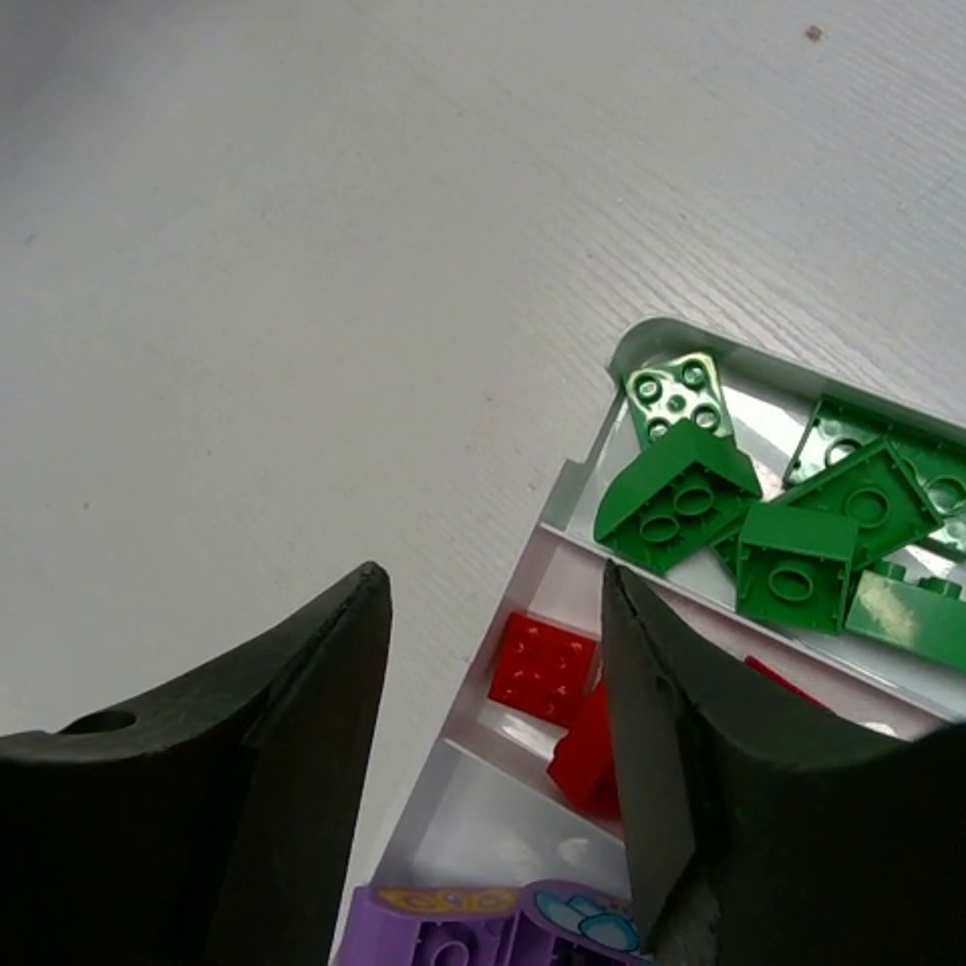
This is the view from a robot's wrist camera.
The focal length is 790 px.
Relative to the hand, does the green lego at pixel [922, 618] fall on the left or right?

Looks like right.

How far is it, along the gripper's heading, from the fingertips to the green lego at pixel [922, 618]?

Still 35mm.

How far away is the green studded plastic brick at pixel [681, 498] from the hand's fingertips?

Around 122mm, I'd say.

